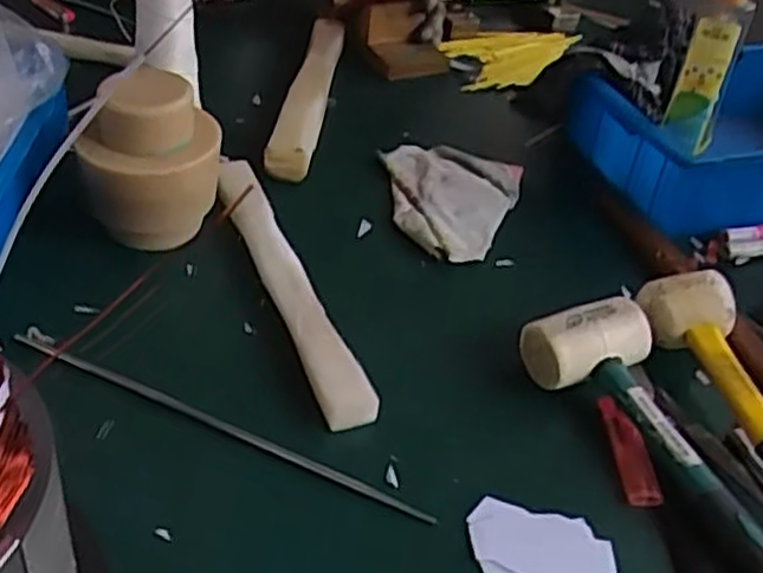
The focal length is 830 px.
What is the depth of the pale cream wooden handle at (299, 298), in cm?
63.1
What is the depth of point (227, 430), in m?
0.525
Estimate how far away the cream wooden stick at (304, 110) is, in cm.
89.1
